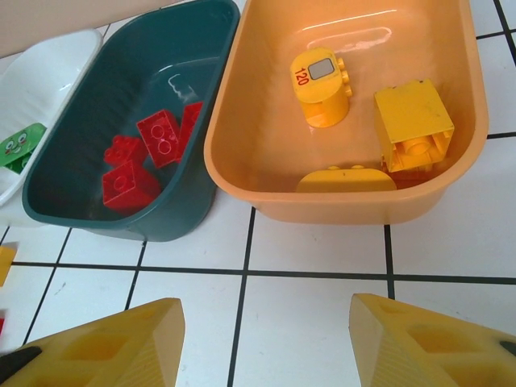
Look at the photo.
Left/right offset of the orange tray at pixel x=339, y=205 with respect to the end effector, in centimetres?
right: 4.2

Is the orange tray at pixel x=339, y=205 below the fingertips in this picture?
no

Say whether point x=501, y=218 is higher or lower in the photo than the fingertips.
higher

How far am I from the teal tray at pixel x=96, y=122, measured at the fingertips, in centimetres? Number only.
31.1

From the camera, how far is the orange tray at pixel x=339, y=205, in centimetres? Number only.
17.4

